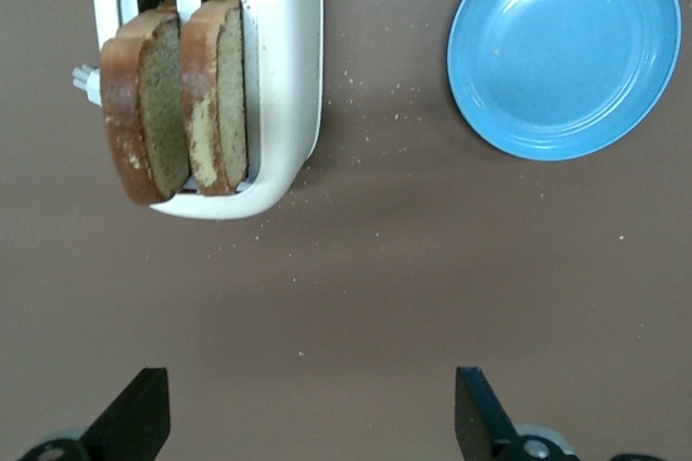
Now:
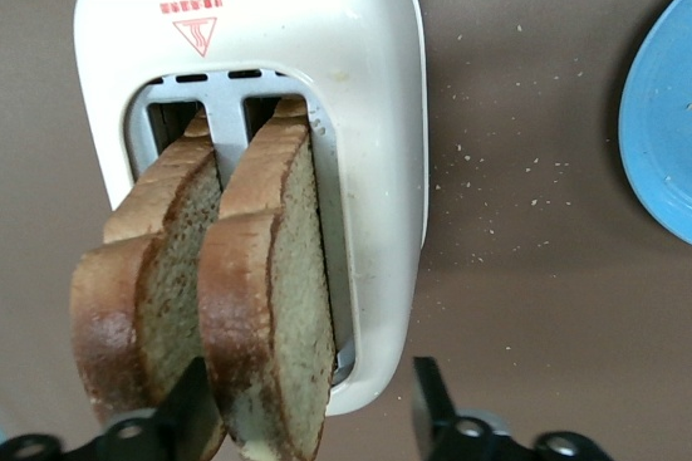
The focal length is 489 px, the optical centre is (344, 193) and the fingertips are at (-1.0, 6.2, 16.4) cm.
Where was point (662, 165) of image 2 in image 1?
[479, 93]
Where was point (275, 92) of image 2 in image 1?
out of view
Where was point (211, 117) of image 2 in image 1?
out of view
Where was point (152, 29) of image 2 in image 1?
out of view
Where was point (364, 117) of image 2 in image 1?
out of view
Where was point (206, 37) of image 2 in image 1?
out of view
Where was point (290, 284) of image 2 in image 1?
[226, 70]
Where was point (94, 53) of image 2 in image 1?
out of view
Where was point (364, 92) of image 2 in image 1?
out of view
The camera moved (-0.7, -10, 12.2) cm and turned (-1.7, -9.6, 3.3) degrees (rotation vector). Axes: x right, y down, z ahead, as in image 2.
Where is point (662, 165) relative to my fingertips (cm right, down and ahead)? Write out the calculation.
In image 1: (479, 93)
Lens distortion: small
Without the rotation = (479, 93) rotated by (1.7, 9.6, -3.3) degrees = (567, 60)
Parallax in y = 60 - 165 = -105 px
Pixels from centre = 60 - 193 = -133 px
Depth = (focal length × move down - pixels from centre × move ahead) / parallax = (489 × (-10) - (-133) × 12.2) / (-105) = (-4890 - (-1622.6)) / (-105) = -3267.4 / (-105) = 31.1 cm
Right of the camera ≈ 20.5 cm
Down from the camera ≈ -1.8 cm
From the fingertips = (right, down, depth) - fingertips = (20.5, -1.8, 31.1) - (-1.0, 6.2, 16.4) = (21.5, -8.0, 14.7) cm
Between the fingers? no
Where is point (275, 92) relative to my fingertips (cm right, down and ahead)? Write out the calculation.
In image 1: out of view, so can't triangulate
Estimated depth ≈ 18.2 cm
Right of the camera = (x - centre x) × depth / focal length = (275 - 344) × 18.2 / 489 = -2.6 cm
Down from the camera = (y - centre y) × depth / focal length = (92 - 193) × 18.2 / 489 = -3.8 cm
From the fingertips = (right, down, depth) - fingertips = (-2.6, -3.8, 18.2) - (-1.0, 6.2, 16.4) = (-1.6, -10.0, 1.8) cm
Between the fingers? no
